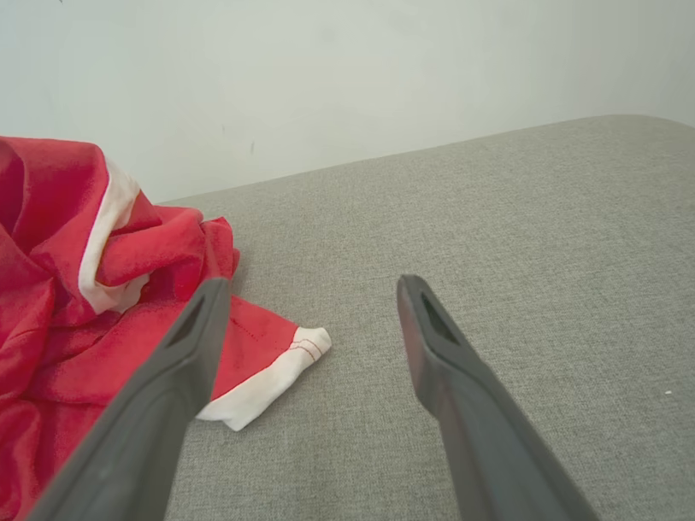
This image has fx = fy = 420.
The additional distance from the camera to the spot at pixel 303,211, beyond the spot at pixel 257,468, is 187 mm.
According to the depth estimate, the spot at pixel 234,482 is 181 mm from the camera.
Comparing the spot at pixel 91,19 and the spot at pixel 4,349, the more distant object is the spot at pixel 91,19.
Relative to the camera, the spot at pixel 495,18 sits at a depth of 555 mm.
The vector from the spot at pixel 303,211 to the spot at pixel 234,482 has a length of 239 mm.
